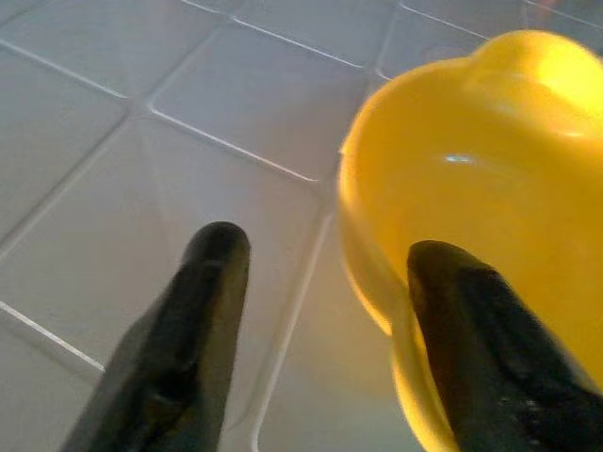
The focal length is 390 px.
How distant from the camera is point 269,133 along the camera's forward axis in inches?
7.08

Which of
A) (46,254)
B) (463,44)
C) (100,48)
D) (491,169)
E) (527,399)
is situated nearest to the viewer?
(527,399)

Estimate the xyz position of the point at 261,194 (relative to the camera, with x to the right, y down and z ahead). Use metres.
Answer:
(-0.018, -0.013, 0.158)

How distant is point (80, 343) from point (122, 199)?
2.22 inches

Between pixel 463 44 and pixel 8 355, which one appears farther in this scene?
pixel 463 44

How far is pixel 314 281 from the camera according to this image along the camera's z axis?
137mm

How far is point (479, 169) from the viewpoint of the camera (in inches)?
6.26

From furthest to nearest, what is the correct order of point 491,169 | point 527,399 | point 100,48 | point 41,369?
point 100,48 > point 491,169 > point 41,369 > point 527,399

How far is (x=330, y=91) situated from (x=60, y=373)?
171 millimetres

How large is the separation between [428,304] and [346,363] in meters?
0.049

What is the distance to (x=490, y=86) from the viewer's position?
0.145 metres

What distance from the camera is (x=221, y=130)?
0.582 ft

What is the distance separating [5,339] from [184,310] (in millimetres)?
85

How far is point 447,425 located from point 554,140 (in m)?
0.125

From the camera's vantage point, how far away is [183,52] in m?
0.210

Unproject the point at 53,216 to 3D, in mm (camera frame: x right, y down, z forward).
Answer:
(-92, -4, 140)

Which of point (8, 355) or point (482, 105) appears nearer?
point (8, 355)

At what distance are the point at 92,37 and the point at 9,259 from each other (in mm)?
140

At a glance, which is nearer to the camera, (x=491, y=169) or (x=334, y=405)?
(x=334, y=405)

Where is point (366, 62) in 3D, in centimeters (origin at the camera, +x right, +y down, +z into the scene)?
(3.7, -9.7, 22.8)

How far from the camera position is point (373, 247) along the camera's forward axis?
0.324 feet

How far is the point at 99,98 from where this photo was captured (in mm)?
180

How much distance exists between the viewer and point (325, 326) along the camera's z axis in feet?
0.421
